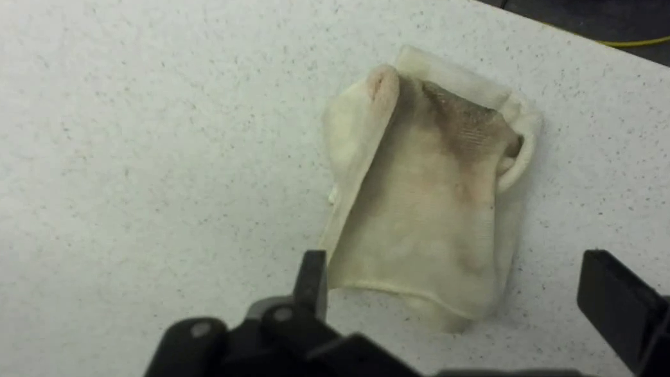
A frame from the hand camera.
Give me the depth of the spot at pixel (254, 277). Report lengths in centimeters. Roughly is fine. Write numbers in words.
Thirty-five centimetres.
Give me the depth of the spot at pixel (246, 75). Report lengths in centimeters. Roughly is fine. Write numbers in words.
Thirty-one centimetres.
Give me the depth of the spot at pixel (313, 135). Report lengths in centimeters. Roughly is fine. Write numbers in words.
Thirty-two centimetres.
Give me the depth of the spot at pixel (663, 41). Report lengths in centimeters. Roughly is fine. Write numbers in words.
One hundred five centimetres.
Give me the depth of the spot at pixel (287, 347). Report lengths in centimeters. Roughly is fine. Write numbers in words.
Ten centimetres.
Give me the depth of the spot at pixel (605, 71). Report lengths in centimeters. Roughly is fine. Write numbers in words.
Twenty-eight centimetres.
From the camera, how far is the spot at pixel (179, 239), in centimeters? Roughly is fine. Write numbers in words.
Thirty-five centimetres.
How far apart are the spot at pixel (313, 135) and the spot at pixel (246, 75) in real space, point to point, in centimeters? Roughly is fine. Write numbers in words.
Six centimetres.
